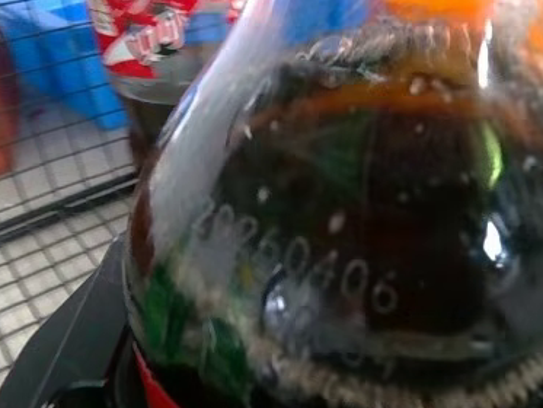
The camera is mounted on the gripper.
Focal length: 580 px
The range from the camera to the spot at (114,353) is 2.6 inches.
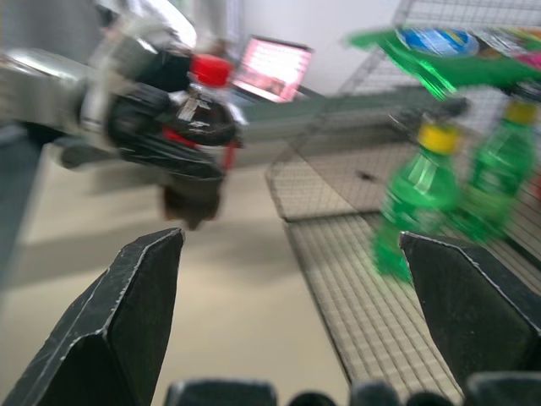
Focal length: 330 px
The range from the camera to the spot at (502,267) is 2.8 inches.
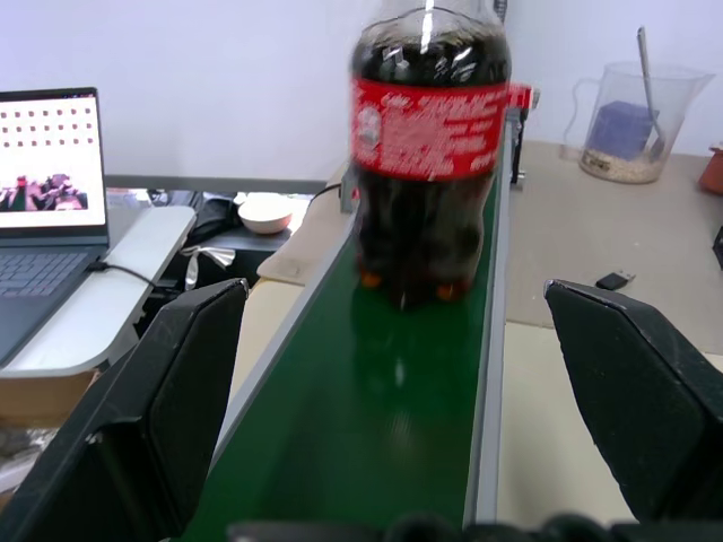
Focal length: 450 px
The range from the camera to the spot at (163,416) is 2.4 inches.
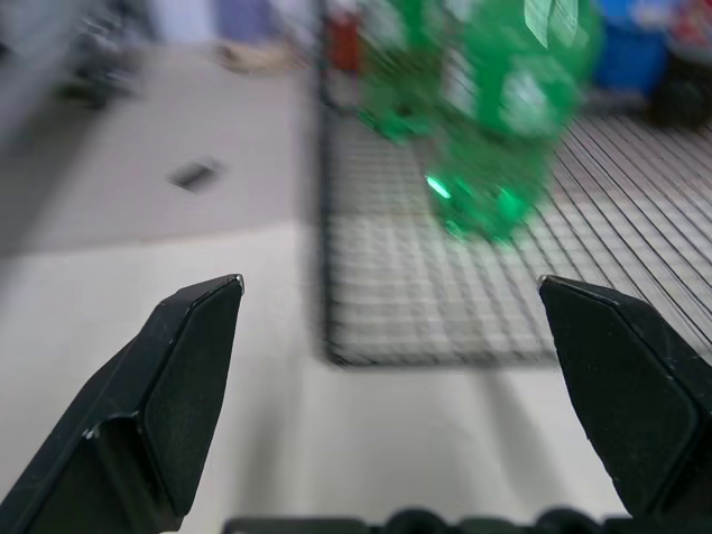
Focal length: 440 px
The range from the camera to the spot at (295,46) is 18.4 inches.
